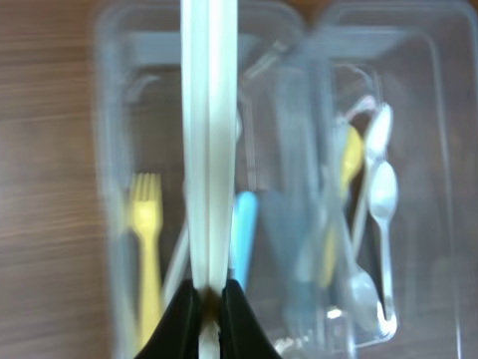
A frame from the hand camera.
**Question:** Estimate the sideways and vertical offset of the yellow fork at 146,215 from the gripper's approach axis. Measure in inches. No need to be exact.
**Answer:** To center the yellow fork at 146,215 on the tool axis, the gripper moves 2 in to the left and 3 in down.

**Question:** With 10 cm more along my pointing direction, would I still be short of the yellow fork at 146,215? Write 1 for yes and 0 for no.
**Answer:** 1

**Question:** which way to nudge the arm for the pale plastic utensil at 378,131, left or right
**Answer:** The pale plastic utensil at 378,131? right.

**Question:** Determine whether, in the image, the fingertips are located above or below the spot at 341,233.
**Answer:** In the image, the fingertips are below the spot at 341,233.

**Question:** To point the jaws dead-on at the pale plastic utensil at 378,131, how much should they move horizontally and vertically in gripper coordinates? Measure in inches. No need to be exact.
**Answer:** Move 7 in to the right and 1 in down.

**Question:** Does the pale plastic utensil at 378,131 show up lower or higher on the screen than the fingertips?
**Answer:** In the 2D image, the pale plastic utensil at 378,131 appears higher than the fingertips.

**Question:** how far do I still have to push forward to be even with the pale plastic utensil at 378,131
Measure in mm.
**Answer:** Approx. 248 mm.

